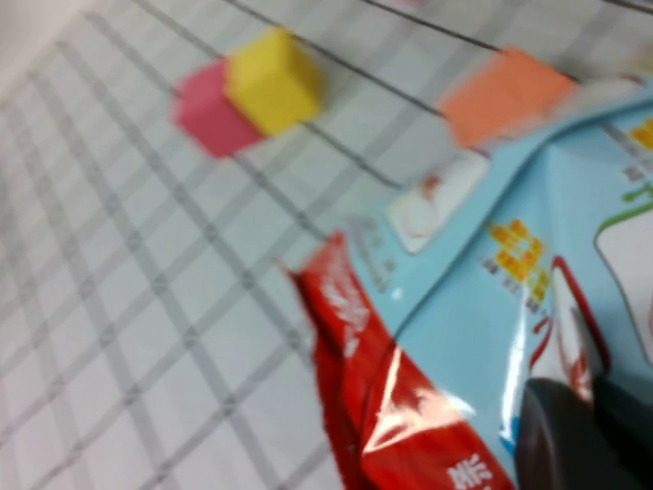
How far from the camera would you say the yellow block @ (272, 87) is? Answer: 322 millimeters.
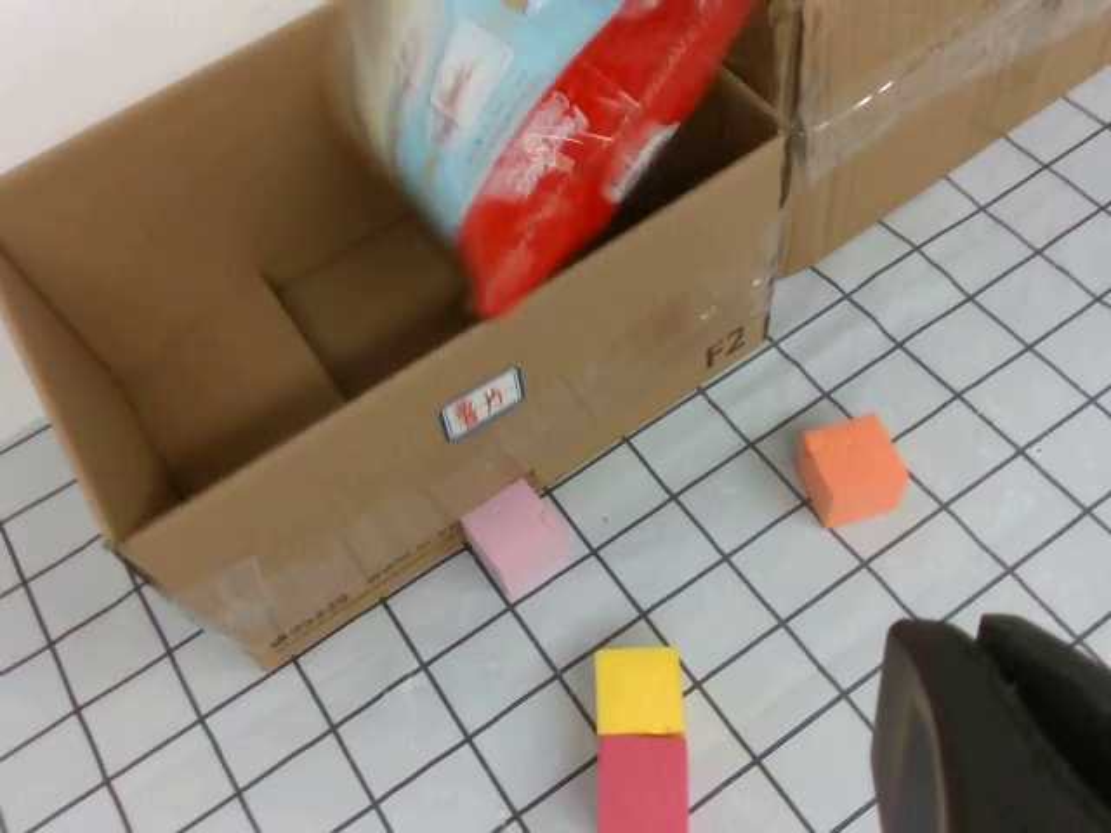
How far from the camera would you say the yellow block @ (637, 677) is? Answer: 442 millimeters.
